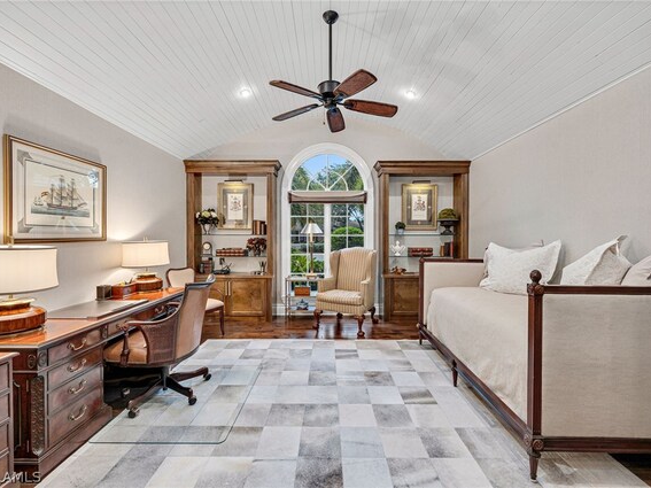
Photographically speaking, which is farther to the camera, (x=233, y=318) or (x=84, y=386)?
(x=233, y=318)

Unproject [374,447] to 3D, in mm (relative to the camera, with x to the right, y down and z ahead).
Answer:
(301, 1232, 1976)

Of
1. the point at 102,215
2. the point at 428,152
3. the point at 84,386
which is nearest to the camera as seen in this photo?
the point at 84,386

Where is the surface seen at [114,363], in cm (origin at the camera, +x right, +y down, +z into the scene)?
(-150, 85, 233)

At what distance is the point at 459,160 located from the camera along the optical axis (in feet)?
16.6

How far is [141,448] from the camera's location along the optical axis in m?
2.00

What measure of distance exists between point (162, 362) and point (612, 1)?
379 centimetres

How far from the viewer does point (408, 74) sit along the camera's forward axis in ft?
11.7

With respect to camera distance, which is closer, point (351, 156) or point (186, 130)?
point (186, 130)

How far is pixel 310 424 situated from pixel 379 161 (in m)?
3.87

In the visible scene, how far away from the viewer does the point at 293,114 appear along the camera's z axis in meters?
3.14

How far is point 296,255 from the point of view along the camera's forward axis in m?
5.54

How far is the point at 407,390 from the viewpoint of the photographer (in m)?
2.69

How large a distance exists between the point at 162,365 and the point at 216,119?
127 inches

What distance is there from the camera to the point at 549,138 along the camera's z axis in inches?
126

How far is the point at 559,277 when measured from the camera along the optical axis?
293cm

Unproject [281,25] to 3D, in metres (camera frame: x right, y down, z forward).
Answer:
(-0.38, -1.91, 2.86)

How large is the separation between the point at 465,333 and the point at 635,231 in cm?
137

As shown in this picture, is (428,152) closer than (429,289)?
No

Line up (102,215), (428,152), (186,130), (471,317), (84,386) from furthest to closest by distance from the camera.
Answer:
(428,152), (186,130), (102,215), (471,317), (84,386)

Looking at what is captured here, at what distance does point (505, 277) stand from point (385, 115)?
1.93 metres

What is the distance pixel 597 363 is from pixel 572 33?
224cm

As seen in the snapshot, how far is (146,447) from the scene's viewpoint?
2.01m
